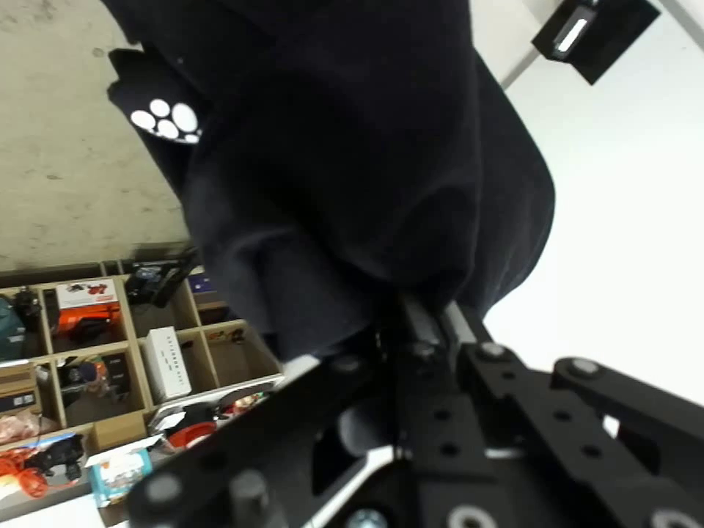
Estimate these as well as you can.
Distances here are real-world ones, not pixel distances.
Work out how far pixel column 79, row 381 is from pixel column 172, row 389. ~0.43 metres
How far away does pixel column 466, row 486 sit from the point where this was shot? ~0.08 metres
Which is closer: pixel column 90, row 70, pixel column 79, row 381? pixel column 90, row 70
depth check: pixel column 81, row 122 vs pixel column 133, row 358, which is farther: pixel column 133, row 358
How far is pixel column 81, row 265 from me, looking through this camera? ~2.86 metres
